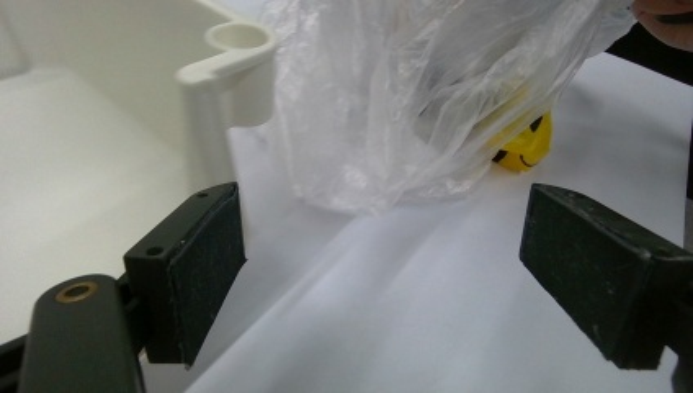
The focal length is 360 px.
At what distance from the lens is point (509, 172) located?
20.2 centimetres

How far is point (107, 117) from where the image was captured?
0.180 m

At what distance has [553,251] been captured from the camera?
8.6cm

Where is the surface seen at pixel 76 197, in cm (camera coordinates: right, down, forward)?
(-11.3, 0.0, 14.7)

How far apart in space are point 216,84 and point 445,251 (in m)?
0.119

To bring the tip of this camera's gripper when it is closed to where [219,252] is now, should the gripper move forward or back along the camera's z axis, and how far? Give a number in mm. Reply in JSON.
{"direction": "back", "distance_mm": 33}

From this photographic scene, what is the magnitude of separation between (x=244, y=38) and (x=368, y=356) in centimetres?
11.1

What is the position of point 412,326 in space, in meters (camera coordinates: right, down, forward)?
(0.025, 0.050, 0.136)

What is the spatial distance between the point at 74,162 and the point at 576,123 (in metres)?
0.299

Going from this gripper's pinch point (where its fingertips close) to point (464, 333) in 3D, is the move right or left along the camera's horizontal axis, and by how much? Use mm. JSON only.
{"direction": "right", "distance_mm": 36}

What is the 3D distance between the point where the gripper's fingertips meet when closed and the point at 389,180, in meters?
0.060

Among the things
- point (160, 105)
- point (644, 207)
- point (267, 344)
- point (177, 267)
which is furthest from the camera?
point (644, 207)

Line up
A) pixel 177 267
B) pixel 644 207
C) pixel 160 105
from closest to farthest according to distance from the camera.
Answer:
pixel 177 267 < pixel 160 105 < pixel 644 207

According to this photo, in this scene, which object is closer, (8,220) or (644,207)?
(8,220)

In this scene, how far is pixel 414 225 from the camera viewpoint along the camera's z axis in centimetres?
16.7

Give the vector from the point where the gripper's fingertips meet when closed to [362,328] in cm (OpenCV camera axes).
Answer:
(-0.4, 4.2, 1.9)

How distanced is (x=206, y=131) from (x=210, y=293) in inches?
1.55

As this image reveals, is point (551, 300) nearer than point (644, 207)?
Yes

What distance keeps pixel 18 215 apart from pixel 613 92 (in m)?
0.386

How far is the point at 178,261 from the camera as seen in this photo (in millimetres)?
64

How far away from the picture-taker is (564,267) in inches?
3.24

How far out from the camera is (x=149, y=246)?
6.4cm

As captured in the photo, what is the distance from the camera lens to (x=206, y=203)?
80 mm

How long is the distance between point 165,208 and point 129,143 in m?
0.047

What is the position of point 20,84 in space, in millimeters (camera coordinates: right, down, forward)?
(-174, -60, 188)

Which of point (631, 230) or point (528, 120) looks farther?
point (528, 120)

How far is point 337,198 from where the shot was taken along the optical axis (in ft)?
0.548
